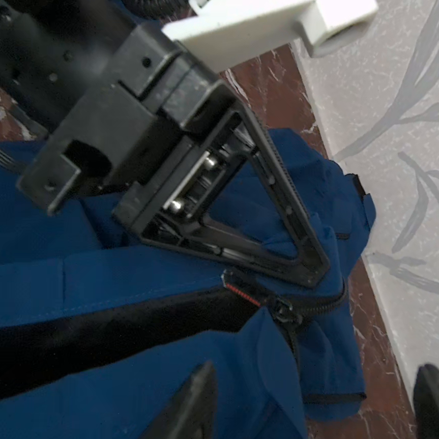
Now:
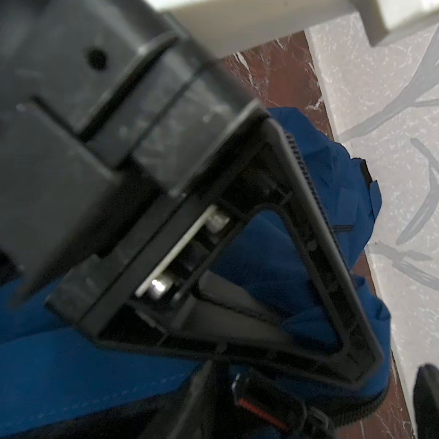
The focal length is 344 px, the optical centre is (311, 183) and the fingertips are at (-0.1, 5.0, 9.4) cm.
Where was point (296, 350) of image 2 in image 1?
[266, 255]
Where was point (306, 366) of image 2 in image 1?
[274, 268]
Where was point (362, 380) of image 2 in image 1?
[315, 280]
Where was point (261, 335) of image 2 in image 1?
[244, 245]
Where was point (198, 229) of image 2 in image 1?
[199, 166]
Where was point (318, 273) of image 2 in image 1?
[277, 200]
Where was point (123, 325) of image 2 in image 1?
[155, 232]
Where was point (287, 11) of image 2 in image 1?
[251, 39]
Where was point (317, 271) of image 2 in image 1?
[276, 199]
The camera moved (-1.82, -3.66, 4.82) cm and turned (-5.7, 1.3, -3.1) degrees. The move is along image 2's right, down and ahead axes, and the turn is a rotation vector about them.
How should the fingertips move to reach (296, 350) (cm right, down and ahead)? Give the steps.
Match in image 1: (266, 255)
Lens distortion: small
Corrected for the turn = (266, 255) rotated by (5.7, -1.3, 3.1) degrees = (256, 217)
Disparity in y = 217 − 350 = -133 px
Pixels from centre = 217 − 183 = 34 px
Depth = (focal length × move down − pixels from centre × move ahead) ÷ disparity = (344 × (-3.66) − 34 × 4.82) ÷ (-133) = (-1259.04 − 163.88) ÷ (-133) = -1422.92 ÷ (-133) = 10.7 cm
Right of the camera ≈ -0.5 cm
Down from the camera ≈ 4.9 cm
From the fingertips = (right, down, depth) − fingertips = (-0.5, 4.9, 10.7) − (-0.1, 5.0, 9.4) = (-0.4, -0.1, 1.3) cm
Would the fingertips close on that exact spot? maybe
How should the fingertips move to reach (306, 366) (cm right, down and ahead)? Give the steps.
Match in image 1: (274, 268)
Lens distortion: small
Corrected for the turn = (274, 268) rotated by (5.7, -1.3, 3.1) degrees = (263, 230)
Disparity in y = 230 − 366 = -136 px
Pixels from centre = 230 − 183 = 47 px
Depth = (focal length × move down − pixels from centre × move ahead) ÷ disparity = (344 × (-3.66) − 47 × 4.82) ÷ (-136) = (-1259.04 − 226.54) ÷ (-136) = -1485.58 ÷ (-136) = 10.9 cm
Right of the camera ≈ -0.1 cm
Down from the camera ≈ 5.5 cm
From the fingertips = (right, down, depth) − fingertips = (-0.1, 5.5, 10.9) − (-0.1, 5.0, 9.4) = (0.0, 0.5, 1.5) cm
Would the fingertips close on that exact spot? maybe
